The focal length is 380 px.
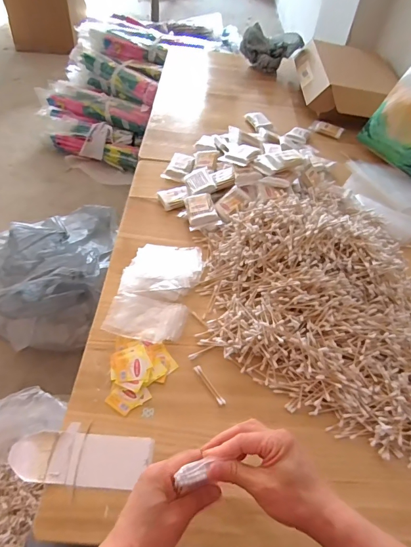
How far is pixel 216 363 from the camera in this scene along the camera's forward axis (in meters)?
0.578

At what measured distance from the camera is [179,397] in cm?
54.4

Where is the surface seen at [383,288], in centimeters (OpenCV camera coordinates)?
(29.2, 2.4, 62.2)

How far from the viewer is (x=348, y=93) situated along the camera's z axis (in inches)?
37.95

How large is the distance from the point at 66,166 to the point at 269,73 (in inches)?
37.08

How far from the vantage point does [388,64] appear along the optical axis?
3.513 ft

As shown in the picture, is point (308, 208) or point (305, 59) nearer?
point (308, 208)

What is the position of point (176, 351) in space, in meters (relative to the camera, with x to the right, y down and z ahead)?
(-0.045, 0.122, 0.593)

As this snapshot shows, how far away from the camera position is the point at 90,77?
163.3 centimetres

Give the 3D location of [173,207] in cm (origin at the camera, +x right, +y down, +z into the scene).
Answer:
(-6.6, -13.7, 78.8)

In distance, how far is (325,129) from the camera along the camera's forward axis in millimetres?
977

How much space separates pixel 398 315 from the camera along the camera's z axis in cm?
60.3

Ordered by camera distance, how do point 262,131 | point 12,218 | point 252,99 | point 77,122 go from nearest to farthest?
1. point 262,131
2. point 252,99
3. point 12,218
4. point 77,122

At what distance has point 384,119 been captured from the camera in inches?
34.29

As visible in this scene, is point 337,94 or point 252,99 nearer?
point 337,94

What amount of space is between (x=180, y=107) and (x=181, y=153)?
10.82 inches

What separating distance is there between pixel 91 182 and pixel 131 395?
1.261 meters

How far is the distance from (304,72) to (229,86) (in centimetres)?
23.1

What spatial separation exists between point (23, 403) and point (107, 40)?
1.512 meters

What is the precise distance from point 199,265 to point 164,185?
26.3 cm

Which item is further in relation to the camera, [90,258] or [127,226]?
[90,258]

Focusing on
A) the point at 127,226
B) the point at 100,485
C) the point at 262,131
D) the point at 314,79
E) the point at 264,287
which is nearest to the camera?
the point at 100,485

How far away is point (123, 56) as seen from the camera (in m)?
1.618
